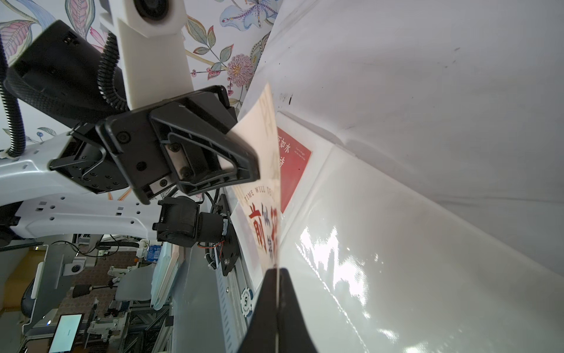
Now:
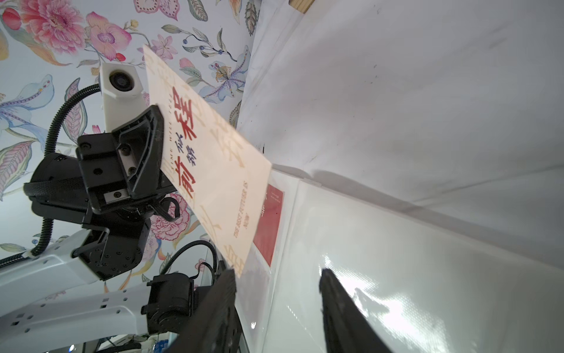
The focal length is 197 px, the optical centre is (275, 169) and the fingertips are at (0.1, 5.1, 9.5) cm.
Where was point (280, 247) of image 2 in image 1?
[299, 200]
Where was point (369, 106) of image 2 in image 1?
[434, 93]
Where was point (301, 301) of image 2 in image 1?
[312, 249]
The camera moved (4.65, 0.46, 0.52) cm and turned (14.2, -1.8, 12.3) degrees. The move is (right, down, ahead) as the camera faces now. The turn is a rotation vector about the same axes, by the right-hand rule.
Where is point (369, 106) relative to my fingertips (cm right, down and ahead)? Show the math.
Same point in image 1: (434, 93)
Lens distortion: small
With the camera's turn undone = (434, 93) rotated by (-14.2, 1.8, -12.3) degrees = (417, 114)
Shift in x = 417 - 369 = 48 px
Pixels from centre = 417 - 275 = 142 px
Depth = (focal length × move right - pixels from centre × move ahead) / shift = (197 × 4.65 - 142 × 0.52) / 48 = (916.05 - 73.84) / 48 = 842.21 / 48 = 17.5 cm
Right of the camera ≈ 8.3 cm
Down from the camera ≈ -5.3 cm
Offset = (right, down, depth) - fingertips = (8.3, -5.3, 17.5) - (0.1, 5.1, 9.5) = (8.2, -10.4, 8.0) cm
If I closed now, would that point be between the fingertips? no
